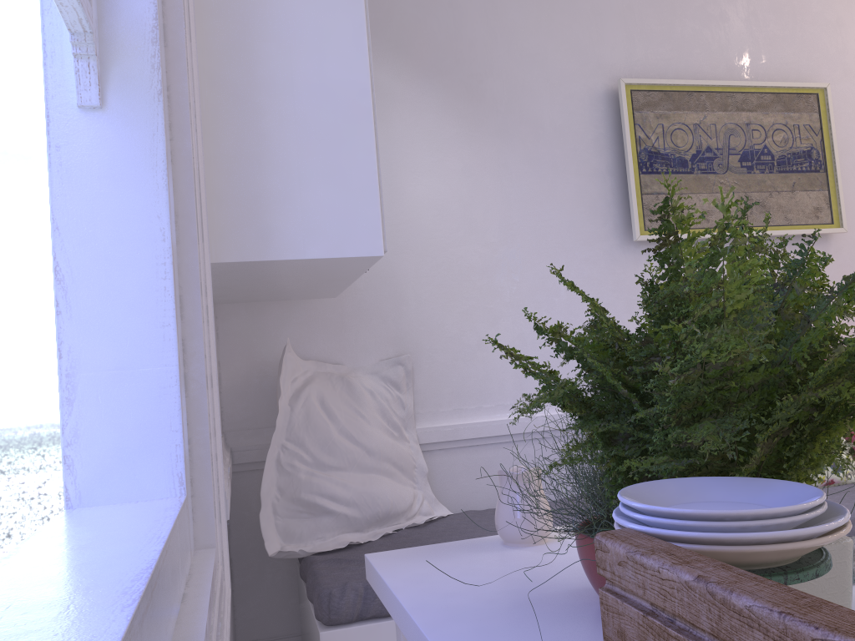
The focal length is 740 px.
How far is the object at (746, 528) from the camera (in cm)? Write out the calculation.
Opposite edges: (611, 514), (852, 526)
Physical span: about 17.9 cm
Span in the image = sqrt((852 - 611)^2 + (526 - 514)^2) = 241 px
Distance from the camera = focal length * physical span / span in the image = 740 * 17.9 / 241 = 55.0 cm
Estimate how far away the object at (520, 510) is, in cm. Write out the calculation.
Opposite edges: (520, 466), (520, 546)
Physical span: about 16.0 cm
Span in the image = 546 - 466 = 80 px
Distance from the camera = focal length * physical span / span in the image = 740 * 16.0 / 80 = 148.0 cm
